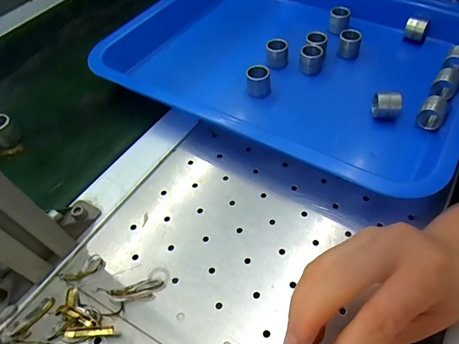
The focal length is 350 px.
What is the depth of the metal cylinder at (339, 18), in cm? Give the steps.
Opposite edges: (339, 5), (339, 34)
True span ≈ 3.6 cm
Span in the image = 34 - 5 = 29 px
Depth = focal length × true span / span in the image = 350 × 3.6 / 29 = 43.4 cm
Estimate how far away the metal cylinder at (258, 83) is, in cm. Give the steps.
Opposite edges: (258, 64), (258, 98)
True span ≈ 3.6 cm
Span in the image = 98 - 64 = 34 px
Depth = focal length × true span / span in the image = 350 × 3.6 / 34 = 37.1 cm
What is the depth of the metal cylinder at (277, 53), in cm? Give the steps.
Opposite edges: (277, 38), (277, 69)
True span ≈ 3.7 cm
Span in the image = 69 - 38 = 31 px
Depth = focal length × true span / span in the image = 350 × 3.7 / 31 = 41.8 cm
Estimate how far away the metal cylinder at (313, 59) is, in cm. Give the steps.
Opposite edges: (311, 44), (311, 76)
True span ≈ 3.7 cm
Span in the image = 76 - 44 = 32 px
Depth = focal length × true span / span in the image = 350 × 3.7 / 32 = 40.5 cm
